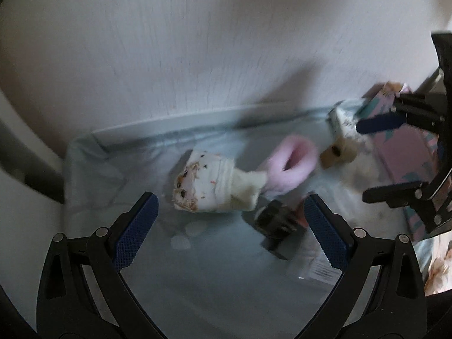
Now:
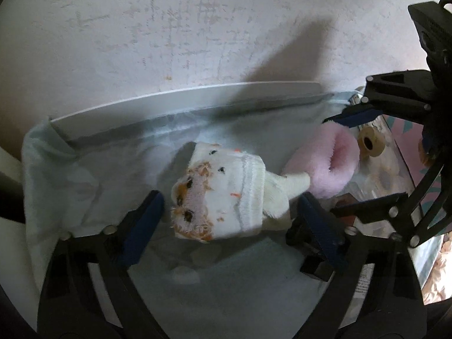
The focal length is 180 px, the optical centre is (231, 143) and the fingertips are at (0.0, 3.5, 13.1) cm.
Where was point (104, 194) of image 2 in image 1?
[127, 184]
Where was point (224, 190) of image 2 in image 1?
[206, 179]
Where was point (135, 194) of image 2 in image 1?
[149, 185]
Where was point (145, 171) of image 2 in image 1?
[157, 169]
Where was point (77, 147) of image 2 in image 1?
[108, 151]
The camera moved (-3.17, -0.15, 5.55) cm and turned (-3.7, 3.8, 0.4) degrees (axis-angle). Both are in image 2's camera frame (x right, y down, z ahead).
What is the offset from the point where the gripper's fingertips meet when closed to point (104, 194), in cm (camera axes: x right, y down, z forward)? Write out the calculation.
Match in image 1: (127, 184)
Lens distortion: too large to triangulate
Estimated depth ≈ 11.4 cm
Right of the camera ≈ -10.2 cm
Down from the camera ≈ 4.1 cm
Offset = (right, down, depth) − fingertips = (-10.2, 4.1, 11.4) − (0.0, 3.5, 13.1) = (-10.2, 0.6, -1.7) cm
Between the fingers? no
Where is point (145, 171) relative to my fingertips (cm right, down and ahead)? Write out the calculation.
Match in image 1: (157, 169)
Lens distortion: too large to triangulate
Estimated depth ≈ 13.2 cm
Right of the camera ≈ -6.9 cm
Down from the camera ≈ 2.3 cm
Offset = (right, down, depth) − fingertips = (-6.9, 2.3, 13.2) − (0.0, 3.5, 13.1) = (-6.9, -1.2, 0.1) cm
Between the fingers? no
